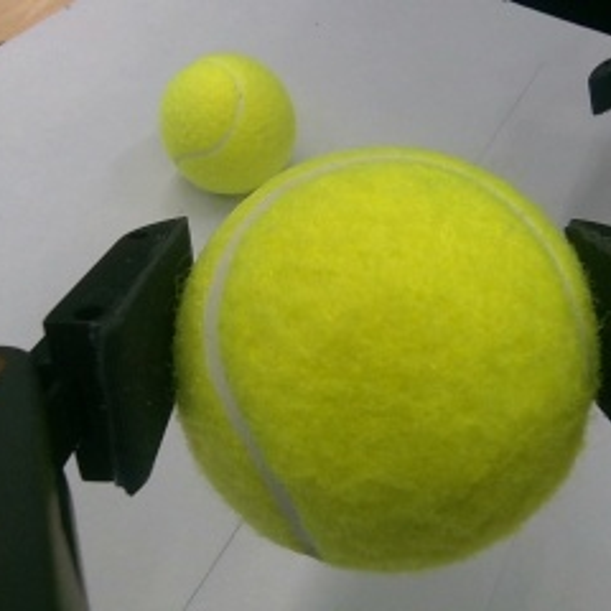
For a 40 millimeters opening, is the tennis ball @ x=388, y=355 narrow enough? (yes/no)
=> no
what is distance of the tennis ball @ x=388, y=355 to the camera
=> 78 millimeters
